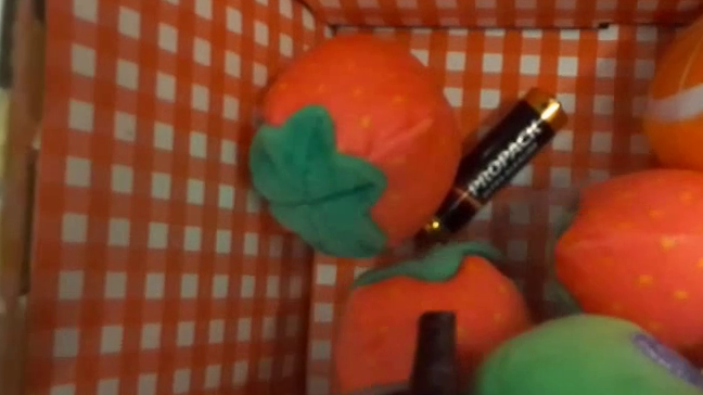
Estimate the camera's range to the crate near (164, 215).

~17.1cm

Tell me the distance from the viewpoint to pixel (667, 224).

~15.7cm

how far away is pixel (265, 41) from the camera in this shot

~20.5cm

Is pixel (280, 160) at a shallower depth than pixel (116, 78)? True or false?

false

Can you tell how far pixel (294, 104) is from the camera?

~18.3cm

